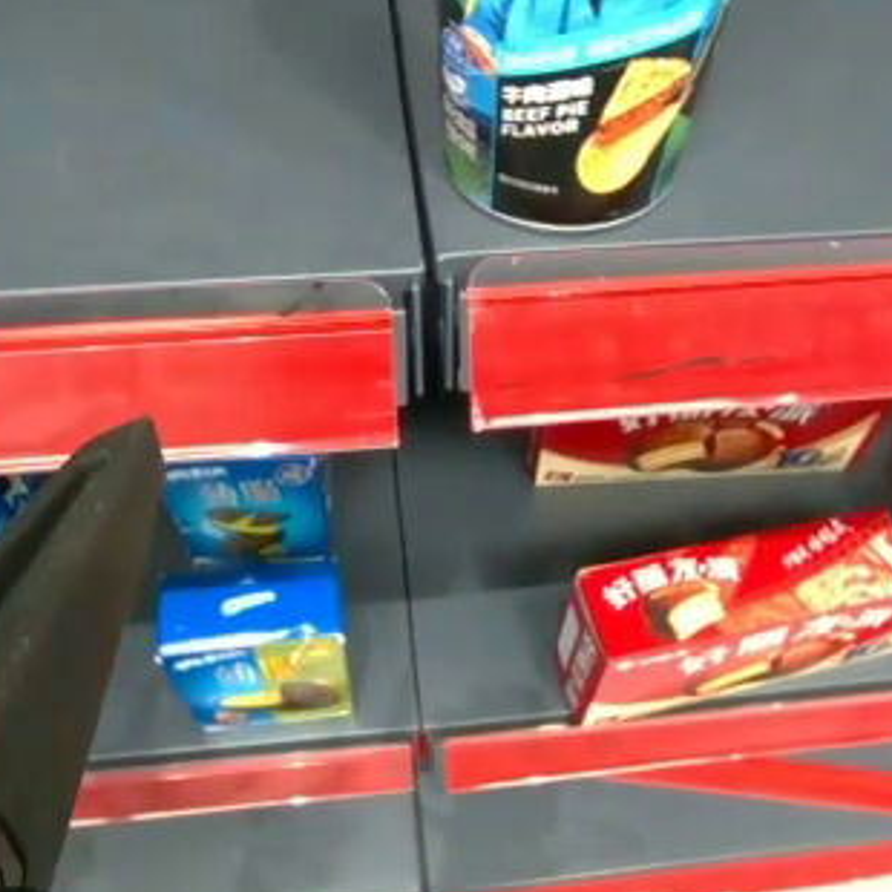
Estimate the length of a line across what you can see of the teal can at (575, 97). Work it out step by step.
Real size ≈ 6.1 cm
Opposite edges: (441, 97), (692, 97)
Apparent size = 692 − 441 = 251 px
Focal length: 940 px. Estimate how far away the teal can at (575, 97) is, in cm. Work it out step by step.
Depth = focal length × real size / apparent size = 940 × 6.1 / 251 = 22.8 cm
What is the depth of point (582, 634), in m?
0.54
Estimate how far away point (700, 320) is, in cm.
25.1
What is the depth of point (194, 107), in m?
0.28
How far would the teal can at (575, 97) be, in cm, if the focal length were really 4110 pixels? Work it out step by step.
Depth = focal length × real size / apparent size = 4110 × 6.1 / 251 = 99.9 cm
